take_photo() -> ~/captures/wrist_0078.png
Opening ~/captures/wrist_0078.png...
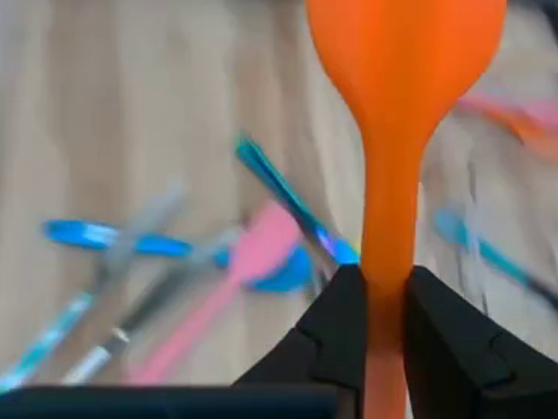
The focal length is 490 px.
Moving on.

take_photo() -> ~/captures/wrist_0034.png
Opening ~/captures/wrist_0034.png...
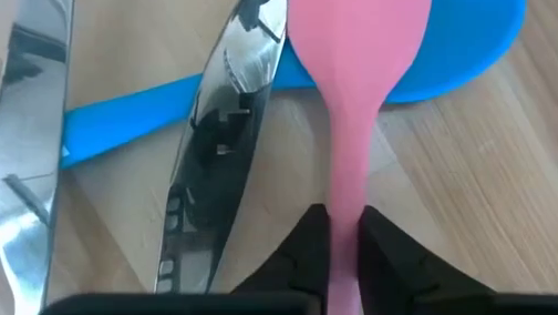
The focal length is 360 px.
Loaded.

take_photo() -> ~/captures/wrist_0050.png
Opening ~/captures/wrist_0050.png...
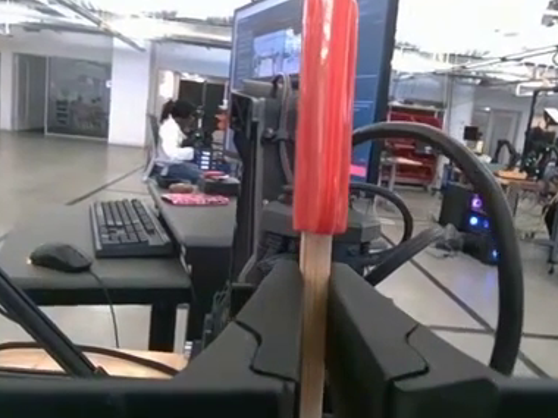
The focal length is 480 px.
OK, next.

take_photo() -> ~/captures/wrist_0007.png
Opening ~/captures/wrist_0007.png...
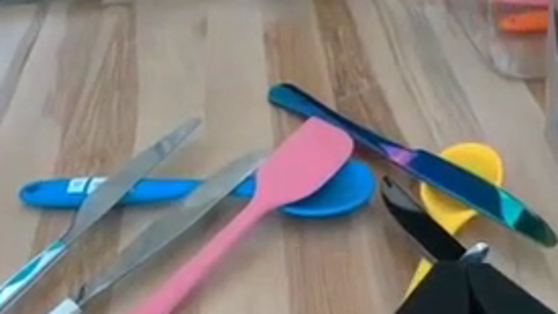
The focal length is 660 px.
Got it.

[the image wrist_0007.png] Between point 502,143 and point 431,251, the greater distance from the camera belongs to point 502,143.
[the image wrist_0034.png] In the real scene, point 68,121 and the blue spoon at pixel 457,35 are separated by 10.9 cm, point to point.
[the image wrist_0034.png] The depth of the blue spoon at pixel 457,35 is 9.9 cm.
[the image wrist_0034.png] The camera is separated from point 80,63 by 11.1 cm.
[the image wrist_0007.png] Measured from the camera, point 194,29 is 55.2 cm away.
